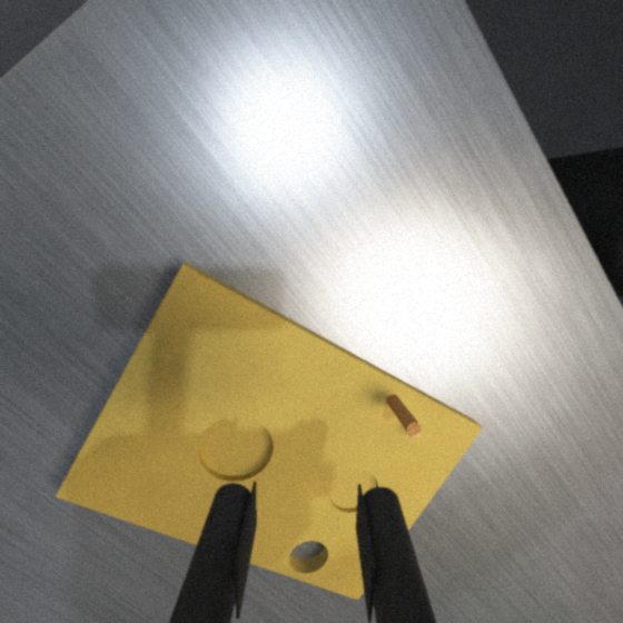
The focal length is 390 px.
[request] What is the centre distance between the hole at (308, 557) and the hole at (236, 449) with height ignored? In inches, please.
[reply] 3 inches
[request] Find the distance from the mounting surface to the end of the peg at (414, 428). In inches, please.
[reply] 1 inch
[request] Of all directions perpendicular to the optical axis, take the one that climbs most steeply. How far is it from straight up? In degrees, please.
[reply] 73 degrees
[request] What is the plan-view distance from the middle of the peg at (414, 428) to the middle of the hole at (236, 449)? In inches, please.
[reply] 3 inches
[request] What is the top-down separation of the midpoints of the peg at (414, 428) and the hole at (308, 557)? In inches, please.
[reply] 4 inches
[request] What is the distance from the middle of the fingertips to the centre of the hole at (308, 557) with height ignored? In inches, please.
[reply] 4 inches
